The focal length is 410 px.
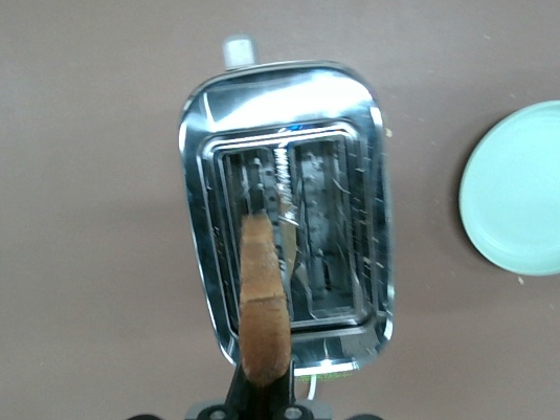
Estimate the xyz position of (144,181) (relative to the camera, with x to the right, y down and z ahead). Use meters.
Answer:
(-0.160, -0.033, 0.487)

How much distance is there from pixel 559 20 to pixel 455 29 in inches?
4.32

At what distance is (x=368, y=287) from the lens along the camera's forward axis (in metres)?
0.317

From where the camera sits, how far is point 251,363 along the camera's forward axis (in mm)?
134

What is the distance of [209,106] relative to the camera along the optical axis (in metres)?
0.288

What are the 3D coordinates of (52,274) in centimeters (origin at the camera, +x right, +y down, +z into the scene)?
(-28.9, 8.3, 51.7)

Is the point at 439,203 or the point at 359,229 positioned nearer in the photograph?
the point at 359,229

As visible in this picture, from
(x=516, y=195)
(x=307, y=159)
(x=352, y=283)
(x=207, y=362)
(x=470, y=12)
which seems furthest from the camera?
(x=207, y=362)

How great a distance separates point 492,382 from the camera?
0.527m

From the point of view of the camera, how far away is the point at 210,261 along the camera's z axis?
0.305 meters

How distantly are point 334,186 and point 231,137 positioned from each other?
0.084m

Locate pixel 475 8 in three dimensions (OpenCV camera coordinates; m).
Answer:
(0.209, -0.214, 0.434)

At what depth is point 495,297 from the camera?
0.502 metres

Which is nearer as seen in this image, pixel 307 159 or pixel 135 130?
pixel 307 159

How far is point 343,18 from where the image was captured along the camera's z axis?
1.451ft

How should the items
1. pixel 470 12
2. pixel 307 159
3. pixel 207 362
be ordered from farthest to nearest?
1. pixel 207 362
2. pixel 470 12
3. pixel 307 159

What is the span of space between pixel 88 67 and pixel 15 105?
0.098 metres

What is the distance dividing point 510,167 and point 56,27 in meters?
0.531

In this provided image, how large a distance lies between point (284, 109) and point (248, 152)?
1.56 inches

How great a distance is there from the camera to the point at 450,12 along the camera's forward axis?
436mm

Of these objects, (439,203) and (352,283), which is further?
(439,203)

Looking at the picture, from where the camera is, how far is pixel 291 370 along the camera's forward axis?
0.151m

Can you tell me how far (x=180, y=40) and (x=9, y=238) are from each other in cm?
32.2
